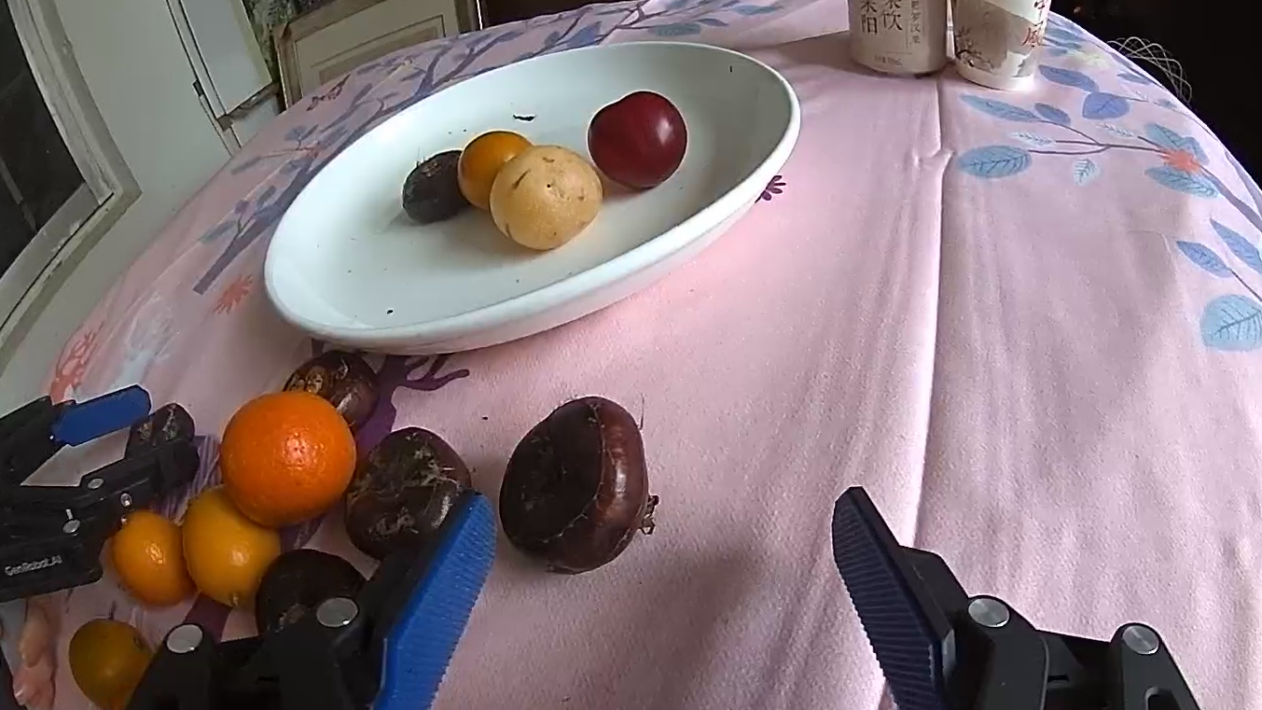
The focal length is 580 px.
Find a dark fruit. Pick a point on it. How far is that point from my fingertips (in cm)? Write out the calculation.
Where the fingertips would meet: pixel (671, 507), depth ~ 12.9 cm
Dark fruit: pixel (576, 497), depth ~ 12.3 cm
Forward = object depth - fingertip depth = 12.3 - 12.9 = -0.6 cm
Right of the fingertips ~ -2.1 cm
Down from the fingertips ~ -0.4 cm
Distance = sqrt(forward**2 + right**2 + down**2) = sqrt((-0.6)**2 + (-2.1)**2 + (-0.4)**2) = 2.2 cm
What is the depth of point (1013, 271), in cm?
17.7
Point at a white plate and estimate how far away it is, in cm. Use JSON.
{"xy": [353, 274], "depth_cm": 23.7}
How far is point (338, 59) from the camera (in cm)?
110.8
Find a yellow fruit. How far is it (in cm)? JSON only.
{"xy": [229, 552], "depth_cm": 12.8}
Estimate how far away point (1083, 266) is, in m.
0.169
